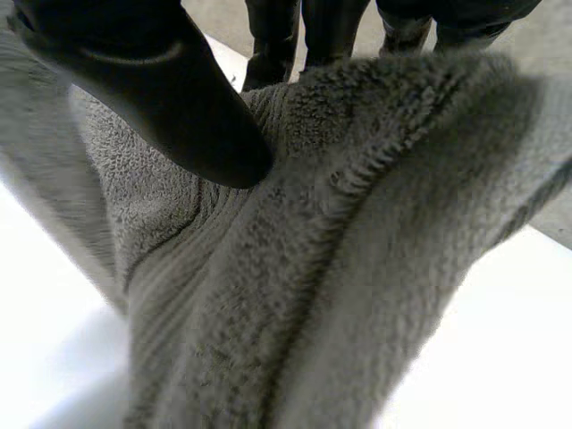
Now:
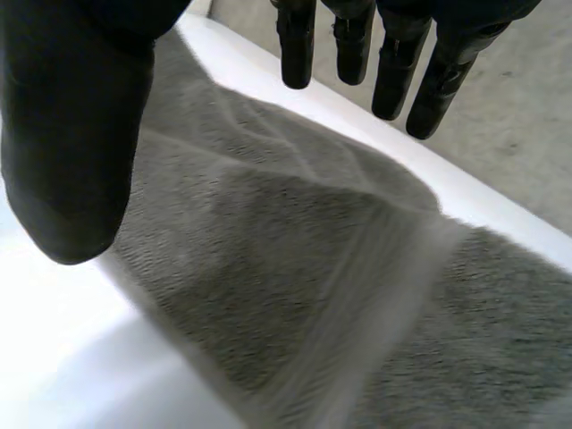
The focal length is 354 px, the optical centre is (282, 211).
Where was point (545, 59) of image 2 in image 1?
[502, 45]
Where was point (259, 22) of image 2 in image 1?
[213, 13]
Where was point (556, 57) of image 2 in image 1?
[512, 43]
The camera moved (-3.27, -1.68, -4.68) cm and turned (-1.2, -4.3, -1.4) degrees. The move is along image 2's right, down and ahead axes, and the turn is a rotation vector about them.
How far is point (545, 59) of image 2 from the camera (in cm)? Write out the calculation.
Same point in image 1: (502, 45)
Lens distortion: small
Corrected for the turn = (502, 45) rotated by (1.2, 4.3, 1.4) degrees = (548, 33)
Shift in y = 33 - 59 = -26 px
Pixels from centre = 33 - 211 = -178 px
Depth = (focal length * move down - pixels from centre * move ahead) / shift = (354 * (-1.68) - (-178) * (-4.68)) / (-26) = (-594.72 - 833.04) / (-26) = -1427.76 / (-26) = 54.9 cm
